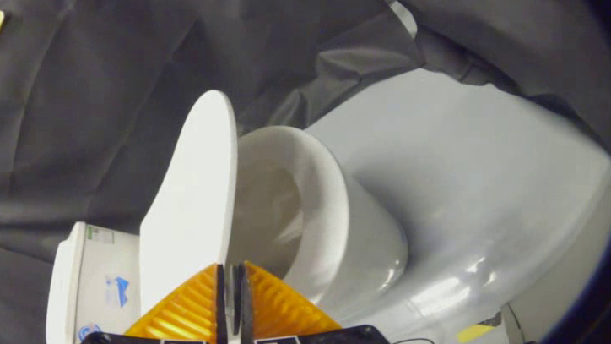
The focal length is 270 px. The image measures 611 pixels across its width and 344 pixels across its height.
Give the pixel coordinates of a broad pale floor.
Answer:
[487,168]

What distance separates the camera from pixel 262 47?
83.1 centimetres

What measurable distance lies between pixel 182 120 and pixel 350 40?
680mm

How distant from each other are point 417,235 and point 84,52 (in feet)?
3.645

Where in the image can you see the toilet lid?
[194, 185]

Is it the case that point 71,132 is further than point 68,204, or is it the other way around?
point 68,204

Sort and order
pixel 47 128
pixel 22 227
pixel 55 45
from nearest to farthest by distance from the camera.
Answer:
pixel 55 45 → pixel 47 128 → pixel 22 227

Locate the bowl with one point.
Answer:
[267,219]

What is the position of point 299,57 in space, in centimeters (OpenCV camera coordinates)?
(-0.2, -45.4, 87.5)

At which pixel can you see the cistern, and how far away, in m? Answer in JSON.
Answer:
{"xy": [90, 286], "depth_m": 0.359}

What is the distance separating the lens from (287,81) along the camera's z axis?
96.6cm

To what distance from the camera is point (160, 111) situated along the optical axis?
84.1 cm

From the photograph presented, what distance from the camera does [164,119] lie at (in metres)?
0.871

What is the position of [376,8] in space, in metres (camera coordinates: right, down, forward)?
(0.248, -0.524, 0.639)

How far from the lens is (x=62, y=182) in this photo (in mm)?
770

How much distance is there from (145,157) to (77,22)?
0.652 metres

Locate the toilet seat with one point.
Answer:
(322, 185)

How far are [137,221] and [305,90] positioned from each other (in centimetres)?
103.7

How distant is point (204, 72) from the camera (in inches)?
33.00

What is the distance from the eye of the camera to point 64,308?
27.3 centimetres

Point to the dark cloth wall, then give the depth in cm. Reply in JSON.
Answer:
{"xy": [124, 67], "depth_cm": 66.7}

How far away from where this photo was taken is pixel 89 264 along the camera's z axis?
1.299 ft
